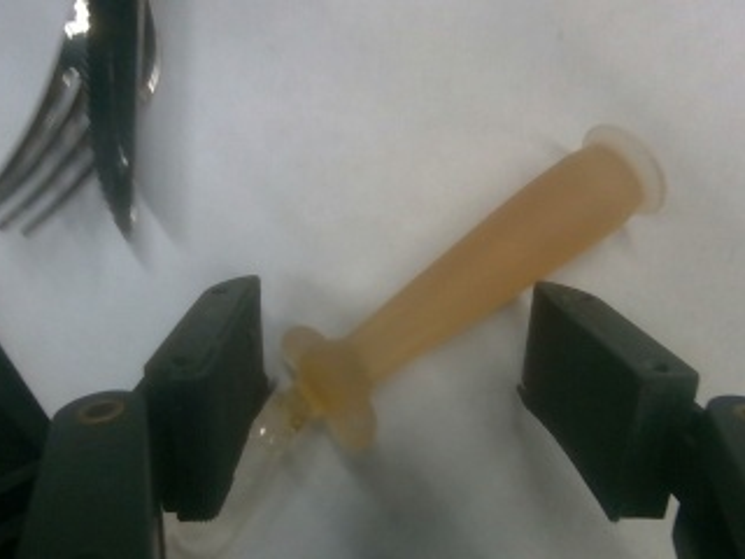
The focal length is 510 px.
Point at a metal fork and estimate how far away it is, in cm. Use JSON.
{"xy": [50, 168], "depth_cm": 11.4}
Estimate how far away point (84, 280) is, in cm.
11.4
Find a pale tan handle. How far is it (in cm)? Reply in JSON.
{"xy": [576, 203], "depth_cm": 10.6}
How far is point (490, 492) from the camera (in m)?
0.11
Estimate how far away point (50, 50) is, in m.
0.12
